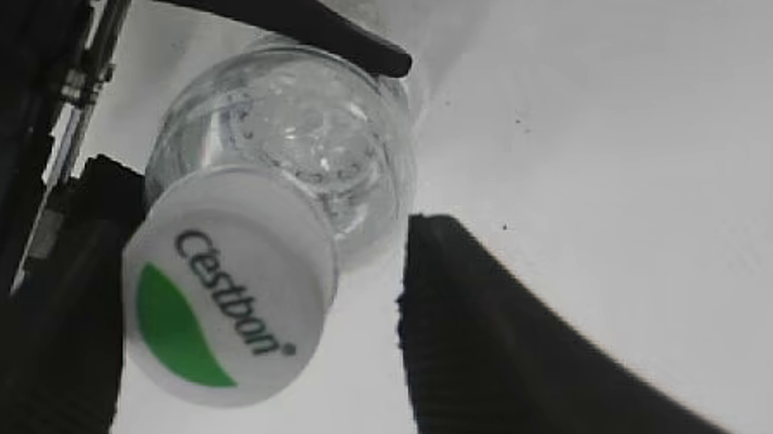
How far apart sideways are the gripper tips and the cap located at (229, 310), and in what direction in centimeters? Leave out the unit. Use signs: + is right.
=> -0.5
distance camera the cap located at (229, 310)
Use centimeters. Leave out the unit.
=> 11.4
